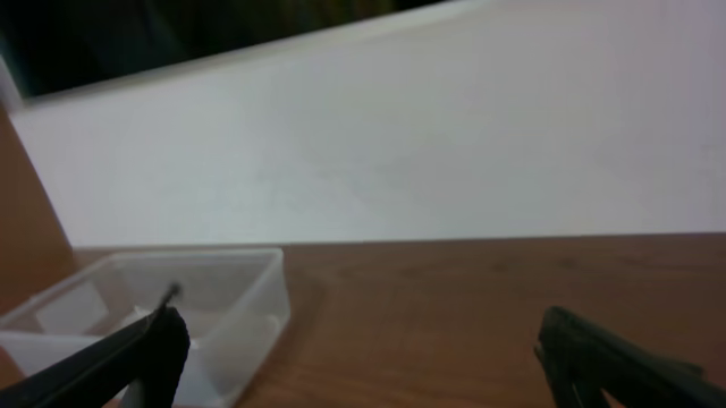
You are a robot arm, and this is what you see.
Find the left/right offset of the container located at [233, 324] relative to the tips of the gripper. (in centimeters) Digits only. Positive means right.
Answer: -12.8
Range to the container in centimeters? Digits only.
Answer: 36.7
